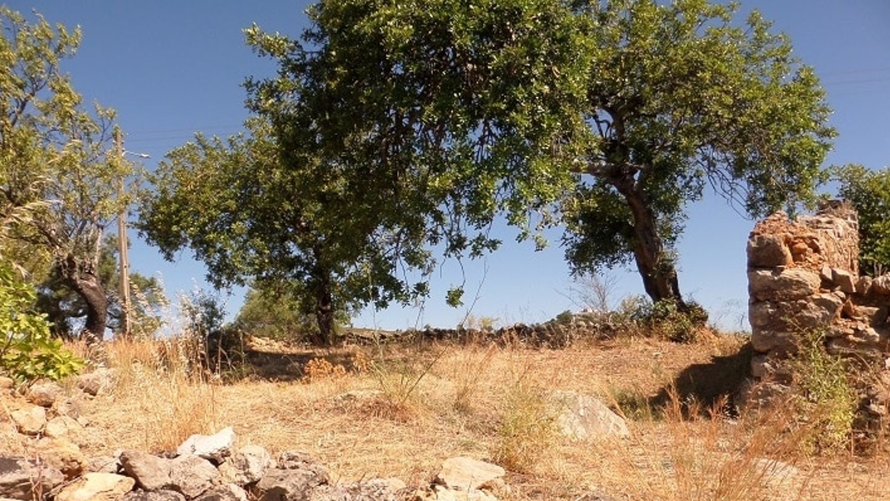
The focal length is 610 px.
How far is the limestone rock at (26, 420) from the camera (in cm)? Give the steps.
Edges: (11, 419), (46, 419)
Physical size: about 19.7 cm
Size in pixels = 46 - 11 = 35 px
Distance from the camera = focal length * physical size / size in pixels = 610 * 19.7 / 35 = 343.3 cm
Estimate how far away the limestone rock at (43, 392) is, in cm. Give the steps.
Edges: (29, 387), (58, 397)
Physical size: about 20.0 cm
Size in pixels = sqrt((58 - 29)^2 + (397 - 387)^2) = 31 px
Distance from the camera = focal length * physical size / size in pixels = 610 * 20.0 / 31 = 393.5 cm
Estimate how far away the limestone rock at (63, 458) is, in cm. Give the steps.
Edges: (39, 440), (84, 470)
Physical size: about 22.8 cm
Size in pixels = sqrt((84 - 39)^2 + (470 - 440)^2) = 54 px
Distance from the camera = focal length * physical size / size in pixels = 610 * 22.8 / 54 = 257.6 cm
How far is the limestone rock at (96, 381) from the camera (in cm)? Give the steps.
Edges: (78, 387), (115, 377)
Physical size: about 34.5 cm
Size in pixels = sqrt((115 - 78)^2 + (387 - 377)^2) = 38 px
Distance from the camera = focal length * physical size / size in pixels = 610 * 34.5 / 38 = 553.8 cm
